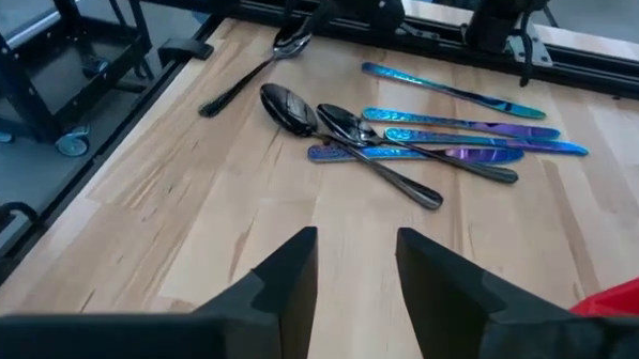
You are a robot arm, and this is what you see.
Question: In terms of distance to the camera, which is greater: pixel (599,203) or pixel (390,317)? Answer in JSON.
Answer: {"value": "pixel (599,203)"}

Question: In terms of distance to the camera, which is greater: pixel (546,199) or pixel (491,264)? Answer in JSON.
Answer: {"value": "pixel (546,199)"}

Question: In terms of distance to the camera, which is greater: pixel (56,192) or pixel (597,102)? Answer in JSON.
Answer: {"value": "pixel (597,102)"}

Question: How far does pixel (597,102) sit from pixel (338,341)? I need it in mm. Answer in JSON.
Answer: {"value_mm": 453}

Question: Work out how far pixel (338,341) is from the camera's viewpoint. I need it in mm. Answer in JSON.
Answer: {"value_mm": 223}

Question: Tell me how far it is between pixel (491,264) and pixel (546,199). I need it in mm. Answer in JSON.
Answer: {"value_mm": 104}

